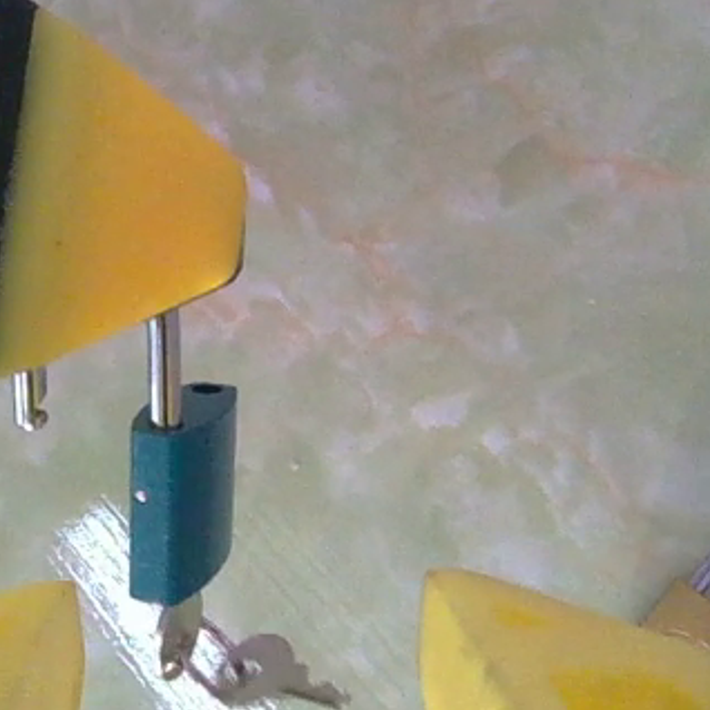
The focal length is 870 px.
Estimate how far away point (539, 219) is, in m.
0.22
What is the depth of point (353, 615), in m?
0.21
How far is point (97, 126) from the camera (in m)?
0.08
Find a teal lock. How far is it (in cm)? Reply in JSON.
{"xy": [179, 476], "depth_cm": 11.1}
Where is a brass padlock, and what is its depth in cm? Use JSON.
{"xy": [686, 612], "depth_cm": 17.6}
